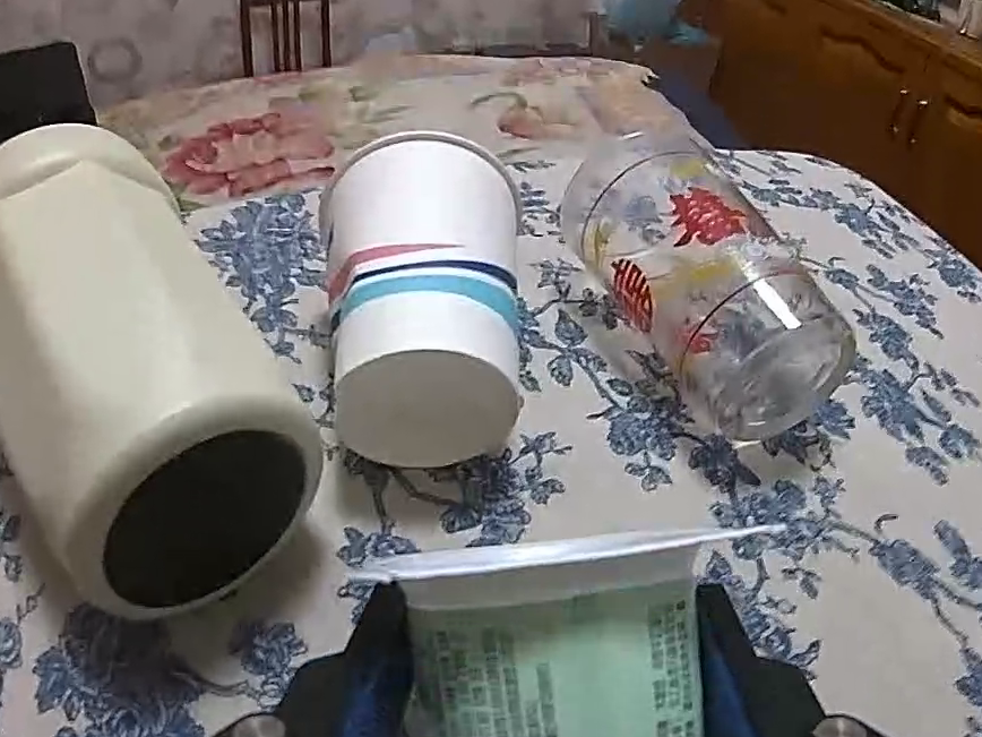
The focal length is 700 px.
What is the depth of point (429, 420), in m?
0.179
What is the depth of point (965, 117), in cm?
106.0
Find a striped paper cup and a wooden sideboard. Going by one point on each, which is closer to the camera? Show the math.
Striped paper cup: at (427, 316), depth: about 16.5 cm
Wooden sideboard: at (956, 111), depth: about 107.4 cm
Compare the depths: 16.5 < 107.4
Answer: striped paper cup
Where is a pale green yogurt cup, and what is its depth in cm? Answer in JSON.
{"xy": [573, 736], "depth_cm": 8.7}
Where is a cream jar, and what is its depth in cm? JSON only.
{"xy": [106, 362], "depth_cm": 11.7}
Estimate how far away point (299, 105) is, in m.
1.016
